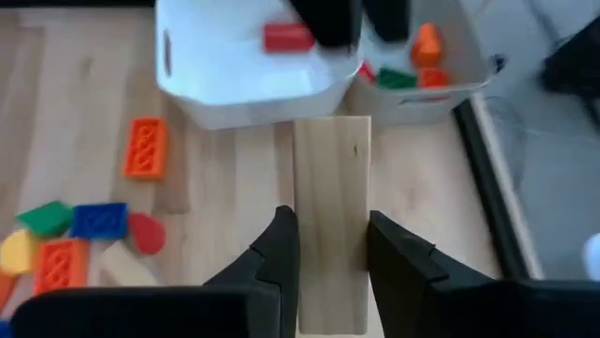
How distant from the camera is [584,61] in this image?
52.12 inches

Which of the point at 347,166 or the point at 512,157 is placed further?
the point at 512,157

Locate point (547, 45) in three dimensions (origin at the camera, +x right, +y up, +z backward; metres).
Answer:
(1.306, 0.673, -1.617)

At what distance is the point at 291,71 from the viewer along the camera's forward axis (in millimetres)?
382

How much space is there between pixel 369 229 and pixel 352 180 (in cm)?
1.6

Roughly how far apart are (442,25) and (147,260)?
0.425 meters

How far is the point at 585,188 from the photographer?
1.320m

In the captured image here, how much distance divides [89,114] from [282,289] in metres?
0.377

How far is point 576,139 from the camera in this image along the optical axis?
141.0 cm

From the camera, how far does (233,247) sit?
1.002ft

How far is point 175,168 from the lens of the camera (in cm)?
33.0

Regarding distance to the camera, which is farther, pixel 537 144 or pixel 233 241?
pixel 537 144

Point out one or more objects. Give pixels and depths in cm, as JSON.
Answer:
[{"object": "pale tan bar", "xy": [330, 192], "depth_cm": 9.8}, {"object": "red block", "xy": [287, 37], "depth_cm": 37.1}]

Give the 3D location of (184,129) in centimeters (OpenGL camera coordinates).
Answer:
(-13.7, 4.8, -34.7)

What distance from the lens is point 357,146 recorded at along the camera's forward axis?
97 millimetres

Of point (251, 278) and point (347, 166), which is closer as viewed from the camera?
point (251, 278)

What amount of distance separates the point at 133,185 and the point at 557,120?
1805 millimetres

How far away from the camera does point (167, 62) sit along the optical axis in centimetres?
30.0
